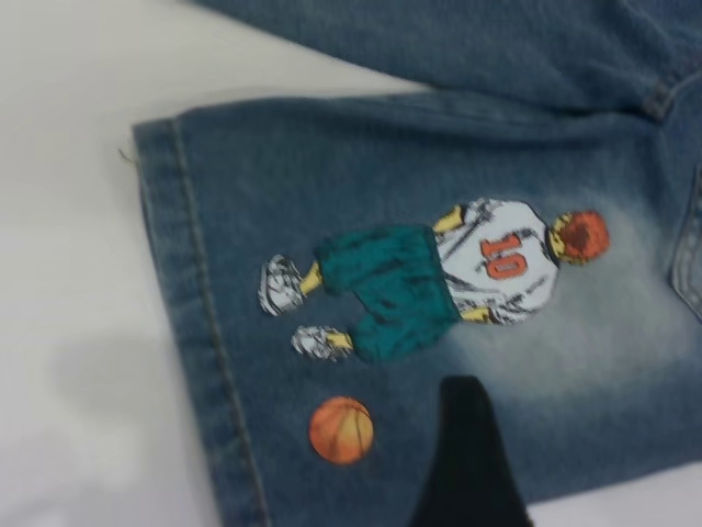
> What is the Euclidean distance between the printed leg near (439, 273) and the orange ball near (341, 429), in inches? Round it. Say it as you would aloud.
Three inches
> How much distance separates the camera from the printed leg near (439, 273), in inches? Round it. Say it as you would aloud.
Eleven inches
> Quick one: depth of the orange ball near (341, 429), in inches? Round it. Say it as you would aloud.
Ten inches
